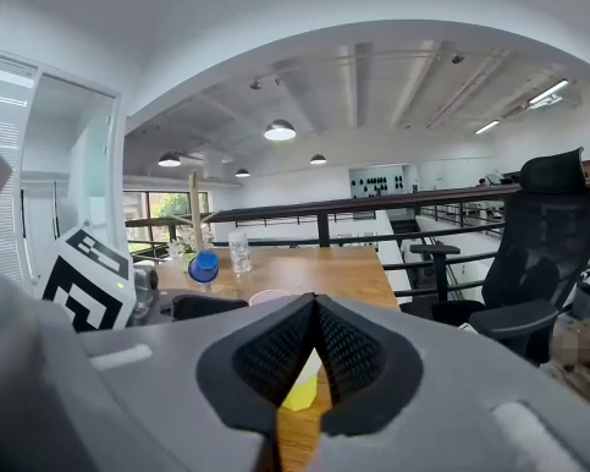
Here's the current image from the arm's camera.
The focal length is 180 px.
Looking through the camera, the point at <386, 99> is about 12.1 feet away.
Along the camera's viewing axis, the point at <299, 286> is 1.8 feet out.
In camera coordinates, the point at <181, 210> has a depth of 19.9 feet.
The z-distance from the camera to the point at <331, 54> is 7.3 feet.
The difference in camera distance, the point at <453, 147> minus the point at <199, 54>, is 11.6 feet.
As far as I can tell, the point at <191, 157> is 13.8 feet from the camera.
